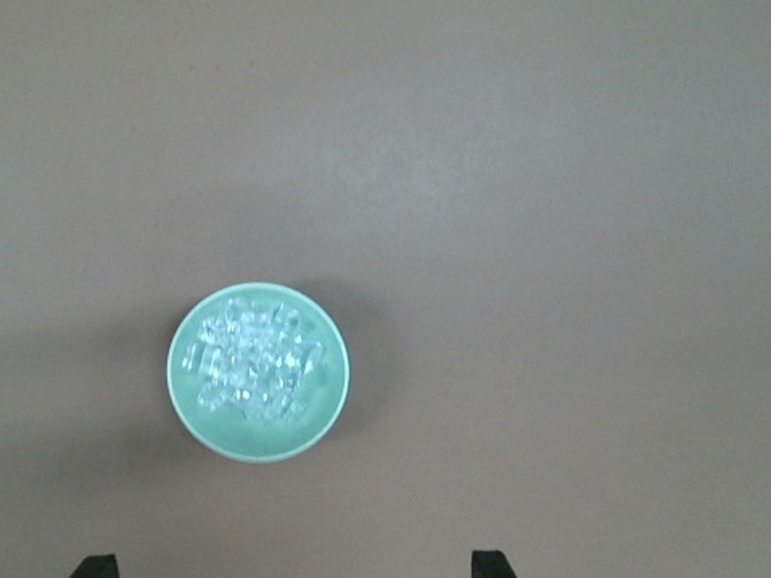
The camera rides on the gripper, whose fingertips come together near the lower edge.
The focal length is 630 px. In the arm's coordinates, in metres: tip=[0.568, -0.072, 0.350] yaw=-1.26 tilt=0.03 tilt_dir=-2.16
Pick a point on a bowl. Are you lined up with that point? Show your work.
Bowl: at (256, 372)
Spot straight below the gripper: (310, 355)
Gap right in the picture ≈ -0.042 m
Gap up in the picture ≈ -0.014 m
Picture right, in the arm's axes = (cos(yaw), sin(yaw)) = (cos(-1.26), sin(-1.26)) = (0.306, -0.952)
Picture up, in the arm's axes = (-sin(yaw), cos(yaw)) = (0.952, 0.306)
Move = gap right * picture right + gap up * picture up = -0.042 * (0.306, -0.952) + (-0.014) * (0.952, 0.306) = (-0.026, 0.036) m
Goal = tip + move = (0.568, -0.072) + (-0.026, 0.036) = (0.542, -0.036) m
Distance to move = sqrt((-0.026)^2 + 0.036^2) = 0.044 m
Lined up (within 0.02 m)? 0.044 >= 0.02, so no
